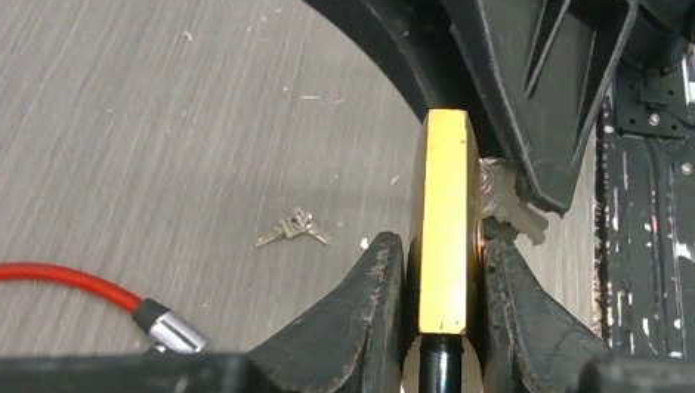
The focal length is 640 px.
Operator: what is distance of the spot at (138, 144) to the camera
Robot: 581 millimetres
Operator: what depth is the spot at (530, 378) at
Robot: 67 millimetres
Operator: What's the difference between how far the spot at (216, 21) is and how far the spot at (161, 229) is from the camera?
Robot: 95 millimetres
